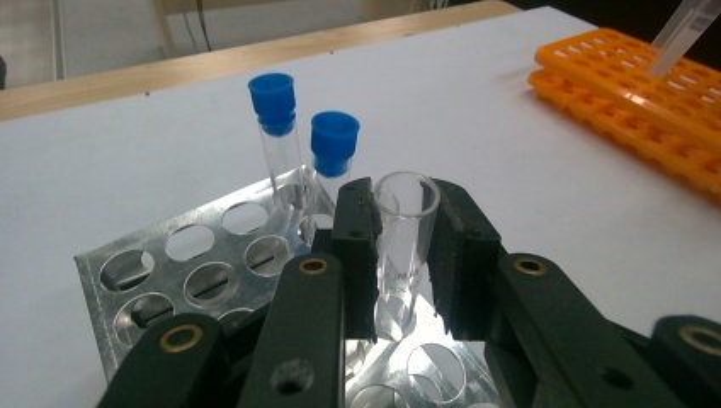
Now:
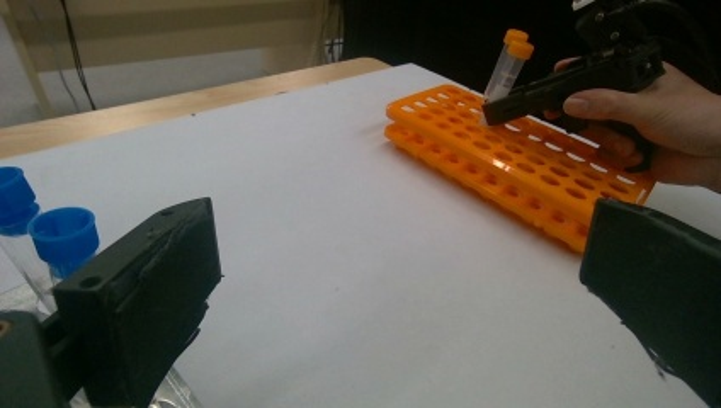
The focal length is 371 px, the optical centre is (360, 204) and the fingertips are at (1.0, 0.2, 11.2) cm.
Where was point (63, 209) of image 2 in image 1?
[331, 113]
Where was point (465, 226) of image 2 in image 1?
[619, 185]
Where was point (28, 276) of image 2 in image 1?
[272, 173]
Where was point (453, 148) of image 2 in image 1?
[615, 99]
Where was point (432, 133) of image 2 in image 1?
[590, 81]
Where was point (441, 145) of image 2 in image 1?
[597, 95]
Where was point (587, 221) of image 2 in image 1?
out of view
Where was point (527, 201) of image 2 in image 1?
[703, 164]
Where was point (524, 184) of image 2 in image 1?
[705, 142]
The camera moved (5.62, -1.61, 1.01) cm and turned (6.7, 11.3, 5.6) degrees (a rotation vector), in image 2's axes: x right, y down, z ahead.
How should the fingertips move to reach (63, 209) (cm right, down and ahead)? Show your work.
Match in image 1: (331, 113)
Lens distortion: small
Without the rotation = (331, 113) rotated by (-6.7, -11.3, -5.6) degrees = (250, 162)
Disparity in x = 250 - 63 = 187 px
Pixels from centre = 250 - 360 = -110 px
Depth = (focal length * move right - pixels from centre * move ahead) / disparity = (371 * 5.62 - (-110) * 1.01) / 187 = (2085.02 - (-111.1)) / 187 = 2196.12 / 187 = 11.7 cm
Right of the camera ~ -9.5 cm
Down from the camera ~ 0.2 cm
From the fingertips = (right, down, depth) - fingertips = (-9.5, 0.2, 11.7) - (1.0, 0.2, 11.2) = (-10.5, 0.0, 0.5) cm
Between the fingers? no
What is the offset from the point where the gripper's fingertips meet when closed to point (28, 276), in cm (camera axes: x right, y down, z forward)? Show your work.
Match in image 1: (272, 173)
Lens distortion: small
Without the rotation = (272, 173) rotated by (-6.7, -11.3, -5.6) degrees = (189, 229)
Disparity in x = 189 - 28 = 161 px
Pixels from centre = 189 - 360 = -171 px
Depth = (focal length * move right - pixels from centre * move ahead) / disparity = (371 * 5.62 - (-171) * 1.01) / 161 = (2085.02 - (-172.71)) / 161 = 2257.73 / 161 = 14.0 cm
Right of the camera ~ -12.7 cm
Down from the camera ~ 2.8 cm
From the fingertips = (right, down, depth) - fingertips = (-12.7, 2.8, 14.0) - (1.0, 0.2, 11.2) = (-13.7, 2.6, 2.8) cm
Between the fingers? no
